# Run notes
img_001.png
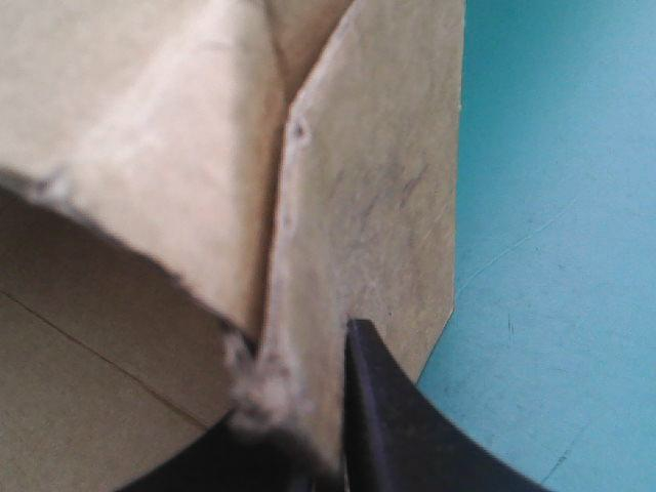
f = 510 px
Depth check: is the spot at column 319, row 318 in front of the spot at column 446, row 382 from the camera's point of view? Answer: Yes.
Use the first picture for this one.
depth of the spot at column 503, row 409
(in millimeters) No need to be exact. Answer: 206 mm.
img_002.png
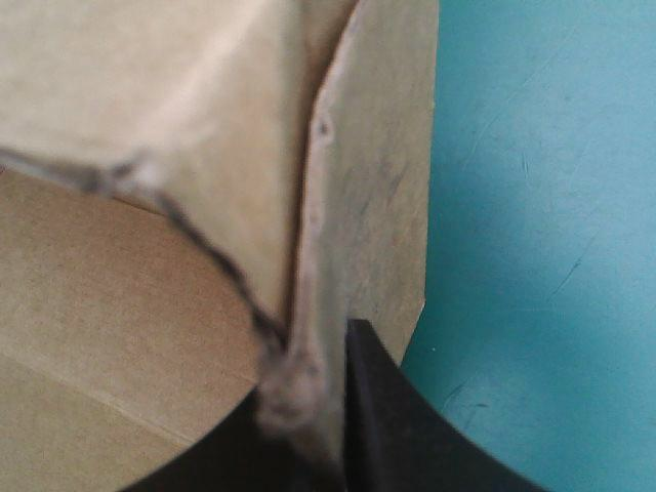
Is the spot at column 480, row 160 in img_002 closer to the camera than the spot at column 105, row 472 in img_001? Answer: No.
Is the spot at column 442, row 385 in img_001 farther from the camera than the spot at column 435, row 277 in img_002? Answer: No.
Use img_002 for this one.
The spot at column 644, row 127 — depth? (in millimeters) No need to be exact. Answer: 231 mm.
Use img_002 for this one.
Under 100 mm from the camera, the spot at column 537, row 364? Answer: No.
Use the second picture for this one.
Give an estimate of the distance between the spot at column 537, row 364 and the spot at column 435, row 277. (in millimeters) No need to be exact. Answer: 62 mm.
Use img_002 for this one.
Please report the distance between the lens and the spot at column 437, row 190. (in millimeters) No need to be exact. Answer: 267 mm.
